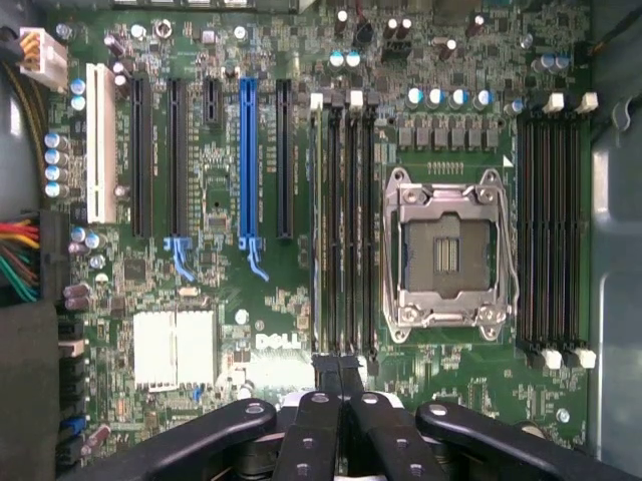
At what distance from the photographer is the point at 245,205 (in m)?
0.224

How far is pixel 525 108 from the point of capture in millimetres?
233

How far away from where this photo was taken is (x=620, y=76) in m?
0.220

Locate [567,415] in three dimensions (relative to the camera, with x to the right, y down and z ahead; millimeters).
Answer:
(153, 105, 241)

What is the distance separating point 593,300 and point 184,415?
25.6 cm

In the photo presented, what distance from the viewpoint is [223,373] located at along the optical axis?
0.232 metres

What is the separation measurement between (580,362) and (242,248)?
0.670ft

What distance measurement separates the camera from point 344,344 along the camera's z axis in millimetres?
232

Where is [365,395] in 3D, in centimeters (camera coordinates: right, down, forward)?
(1.3, 4.4, 11.4)

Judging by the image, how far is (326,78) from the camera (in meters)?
0.232

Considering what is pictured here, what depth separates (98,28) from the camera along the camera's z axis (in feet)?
0.739

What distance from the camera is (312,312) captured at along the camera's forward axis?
0.232 m

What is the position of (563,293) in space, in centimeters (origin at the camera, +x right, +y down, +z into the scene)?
(14.7, 2.9, 23.7)

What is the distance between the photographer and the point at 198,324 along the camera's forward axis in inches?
8.78

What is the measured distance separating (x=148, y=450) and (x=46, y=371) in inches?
6.03

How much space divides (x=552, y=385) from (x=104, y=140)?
0.300 meters

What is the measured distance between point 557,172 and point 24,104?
30.5 centimetres

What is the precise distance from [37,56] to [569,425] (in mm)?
368
